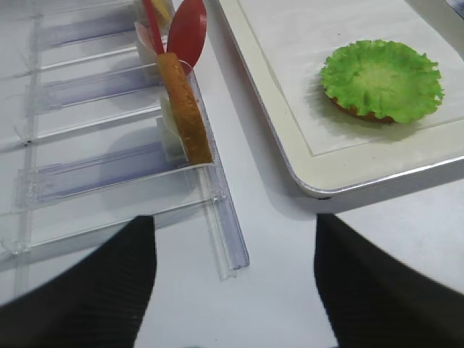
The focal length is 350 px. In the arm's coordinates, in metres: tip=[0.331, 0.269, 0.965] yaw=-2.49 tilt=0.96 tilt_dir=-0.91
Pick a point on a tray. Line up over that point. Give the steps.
Tray: at (336, 154)
Going straight down, the gripper lands at: (237, 321)
Error right in the picture ≈ 0.094 m
Error up in the picture ≈ 0.141 m
Picture right, in the arm's axes = (cos(yaw), sin(yaw)) = (cos(-2.49), sin(-2.49)) = (-0.795, -0.606)
Picture up, in the arm's axes = (-sin(yaw), cos(yaw)) = (0.606, -0.795)
Move = error right · picture right + error up · picture up = 0.094 · (-0.795, -0.606) + 0.141 · (0.606, -0.795) = (0.011, -0.169) m
New position = tip + move = (0.331, 0.269) + (0.011, -0.169) = (0.342, 0.100) m
Distance to move = √(0.011² + (-0.169)²) = 0.169 m
Lined up already (within 0.02 m)? 0.169 ≥ 0.02, so no
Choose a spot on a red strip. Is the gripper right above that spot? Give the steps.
Red strip: at (156, 43)
Going straight down, the gripper lands at: (237, 321)
Error right in the picture ≈ -0.073 m
Error up in the picture ≈ 0.239 m
Picture right, in the arm's axes = (cos(yaw), sin(yaw)) = (cos(-2.49), sin(-2.49)) = (-0.795, -0.606)
Picture up, in the arm's axes = (-sin(yaw), cos(yaw)) = (0.606, -0.795)
Move = error right · picture right + error up · picture up = -0.073 · (-0.795, -0.606) + 0.239 · (0.606, -0.795) = (0.203, -0.146) m
New position = tip + move = (0.331, 0.269) + (0.203, -0.146) = (0.534, 0.123) m
Distance to move = √(0.203² + (-0.146)²) = 0.250 m
Lined up (within 0.02 m)? 0.250 ≥ 0.02, so no
